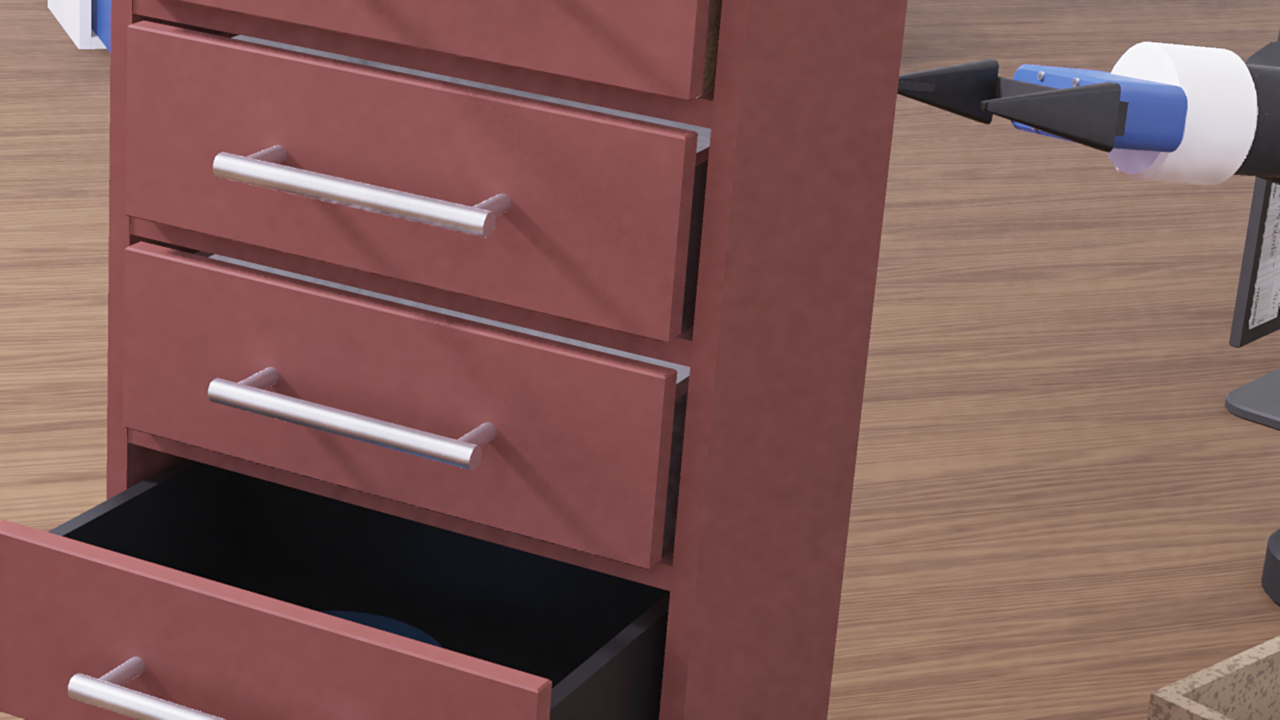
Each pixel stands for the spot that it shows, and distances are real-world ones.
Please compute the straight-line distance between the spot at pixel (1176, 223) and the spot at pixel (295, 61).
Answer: 1.47 meters
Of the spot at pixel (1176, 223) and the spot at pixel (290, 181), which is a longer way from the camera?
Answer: the spot at pixel (1176, 223)
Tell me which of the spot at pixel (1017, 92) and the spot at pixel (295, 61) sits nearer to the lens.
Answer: the spot at pixel (295, 61)
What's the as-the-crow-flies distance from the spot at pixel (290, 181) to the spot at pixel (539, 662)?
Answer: 0.28 meters
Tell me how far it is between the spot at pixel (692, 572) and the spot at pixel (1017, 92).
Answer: 0.39 meters
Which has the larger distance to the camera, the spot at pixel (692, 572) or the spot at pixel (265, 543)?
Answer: the spot at pixel (265, 543)
